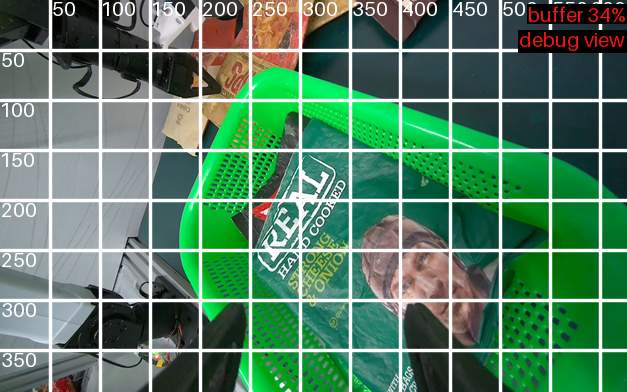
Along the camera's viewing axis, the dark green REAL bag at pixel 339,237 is 23.2 centimetres out.
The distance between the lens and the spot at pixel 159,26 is 32.8 centimetres.
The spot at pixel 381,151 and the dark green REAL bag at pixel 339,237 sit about 9.5 centimetres from each other.
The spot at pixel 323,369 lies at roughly 22.3 centimetres from the camera.
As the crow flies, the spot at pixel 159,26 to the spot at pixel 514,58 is 46.3 centimetres.
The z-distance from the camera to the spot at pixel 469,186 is 17.5 centimetres.
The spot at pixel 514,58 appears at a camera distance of 22.5 centimetres.
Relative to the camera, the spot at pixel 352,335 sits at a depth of 21.0 centimetres.
